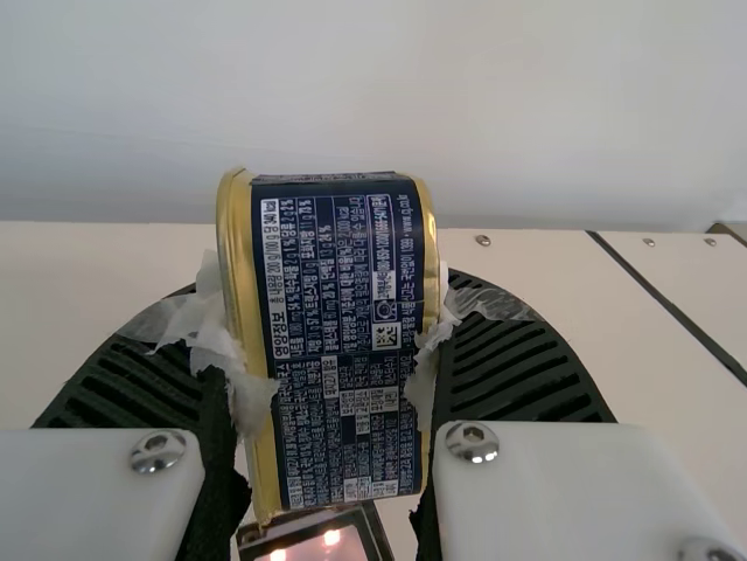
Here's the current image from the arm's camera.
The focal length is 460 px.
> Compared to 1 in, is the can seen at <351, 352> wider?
Yep.
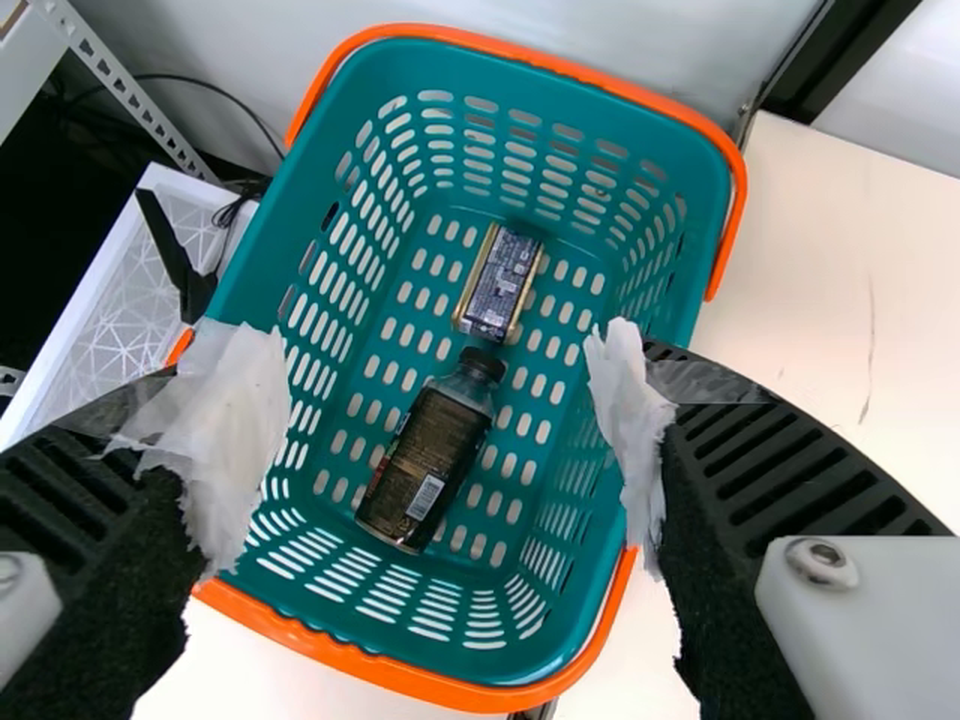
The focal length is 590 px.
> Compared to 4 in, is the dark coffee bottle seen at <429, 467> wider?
Nope.
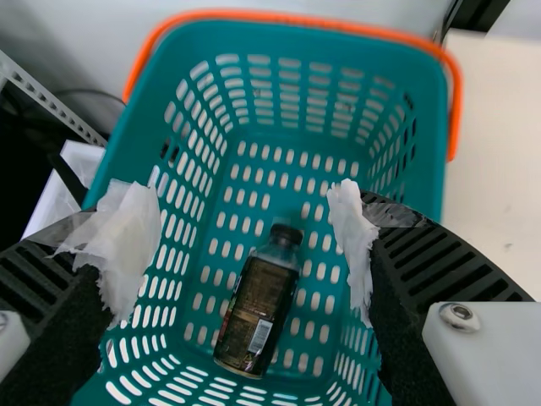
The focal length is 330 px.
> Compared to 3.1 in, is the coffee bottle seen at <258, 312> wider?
Nope.
